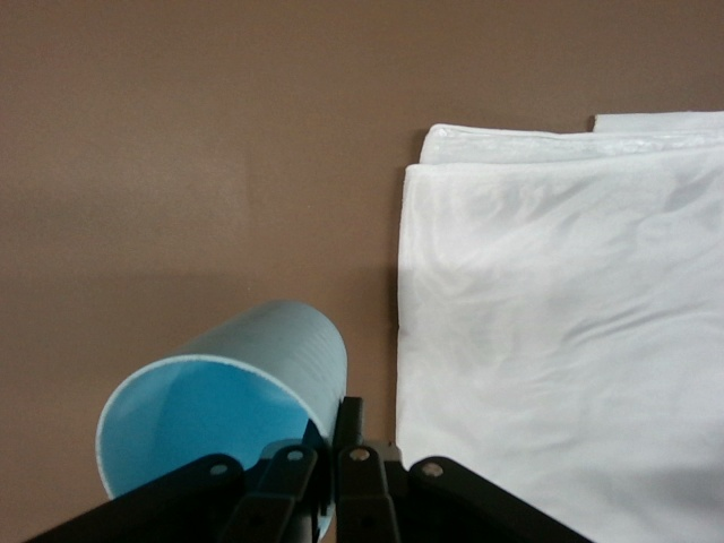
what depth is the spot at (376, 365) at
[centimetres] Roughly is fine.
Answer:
34 centimetres.
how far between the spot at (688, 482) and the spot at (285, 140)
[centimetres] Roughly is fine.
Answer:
40 centimetres.
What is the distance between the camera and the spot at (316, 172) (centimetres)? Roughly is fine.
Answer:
31 centimetres.
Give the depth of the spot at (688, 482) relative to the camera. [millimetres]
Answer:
339 millimetres.
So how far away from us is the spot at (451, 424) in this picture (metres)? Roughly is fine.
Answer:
0.33 metres.
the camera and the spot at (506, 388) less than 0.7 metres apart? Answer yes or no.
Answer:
Yes.
